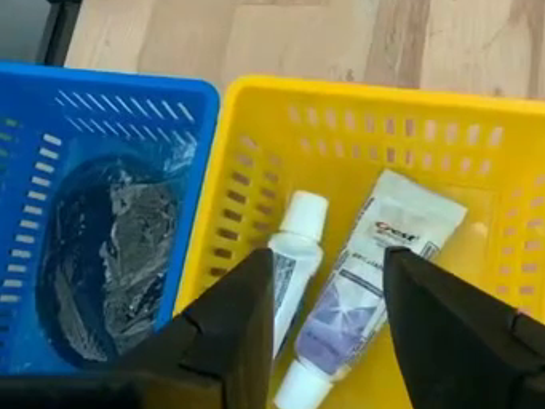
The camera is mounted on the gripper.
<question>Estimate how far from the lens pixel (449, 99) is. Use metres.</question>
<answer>About 0.159 m</answer>
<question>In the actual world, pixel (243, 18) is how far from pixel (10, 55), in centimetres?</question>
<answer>About 50.5 cm</answer>
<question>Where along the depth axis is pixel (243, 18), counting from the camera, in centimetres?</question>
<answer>About 25.0 cm</answer>
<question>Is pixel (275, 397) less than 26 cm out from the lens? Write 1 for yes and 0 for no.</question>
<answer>1</answer>
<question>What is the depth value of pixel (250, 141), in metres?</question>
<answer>About 0.189 m</answer>
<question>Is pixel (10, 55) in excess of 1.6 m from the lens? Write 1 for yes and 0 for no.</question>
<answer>0</answer>
